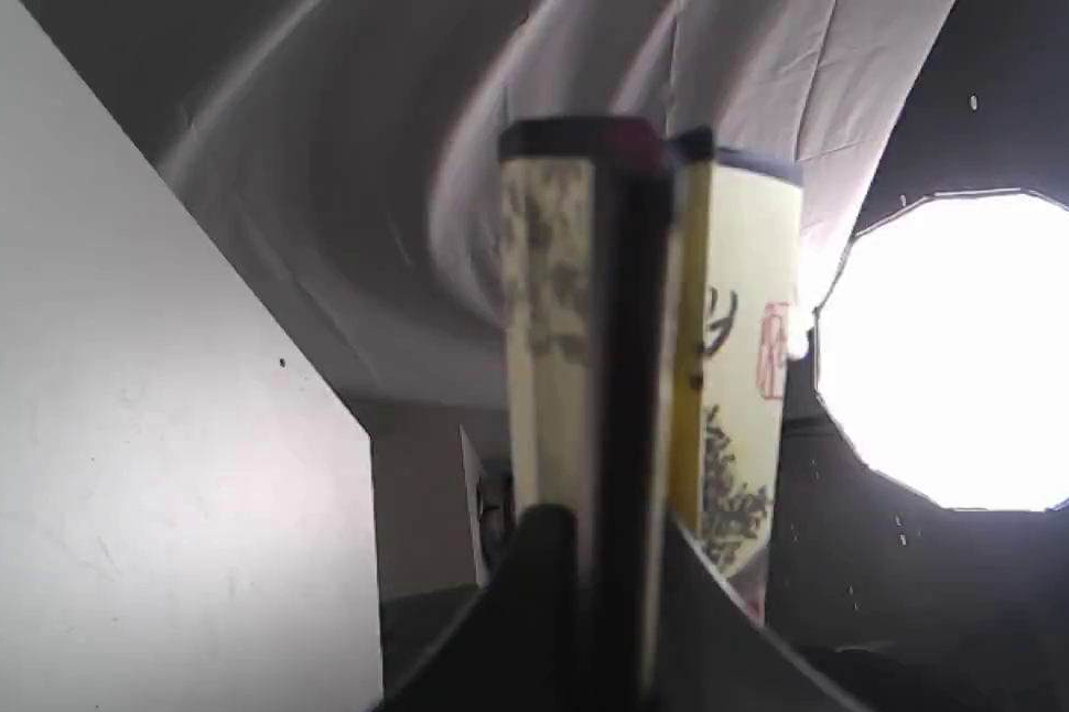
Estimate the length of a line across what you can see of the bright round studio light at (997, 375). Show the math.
Real span ≈ 82.1 cm
Edge pixels: (997, 193), (997, 509)
Span in the image = 509 - 193 = 316 px
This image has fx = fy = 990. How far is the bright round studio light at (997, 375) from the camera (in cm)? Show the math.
Distance = focal length * real span / span in the image = 990 * 82.1 / 316 = 257.2 cm
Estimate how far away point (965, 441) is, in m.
2.47
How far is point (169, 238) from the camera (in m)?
0.46
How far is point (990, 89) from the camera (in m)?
3.89
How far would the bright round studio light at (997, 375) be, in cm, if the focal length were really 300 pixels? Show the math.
Distance = focal length * real span / span in the image = 300 * 82.1 / 316 = 77.9 cm
